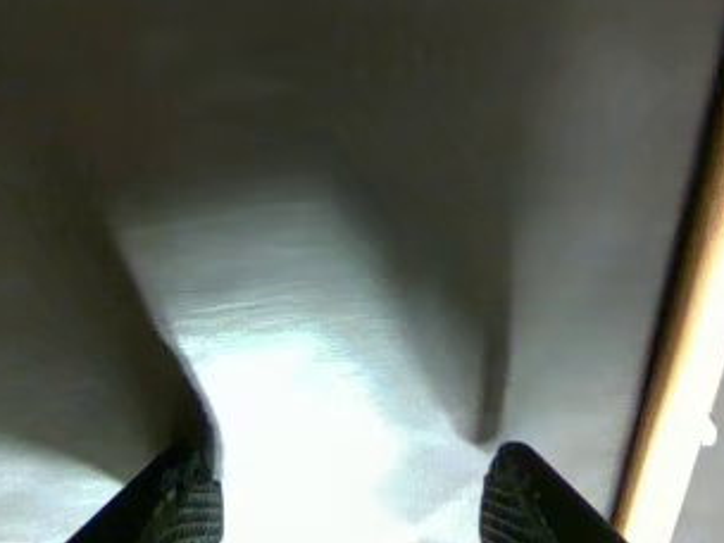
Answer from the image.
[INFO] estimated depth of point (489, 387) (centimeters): 9.9
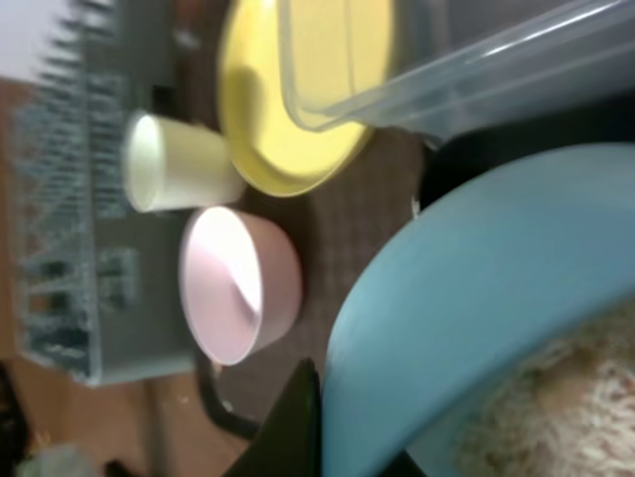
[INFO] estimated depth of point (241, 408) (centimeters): 39.8
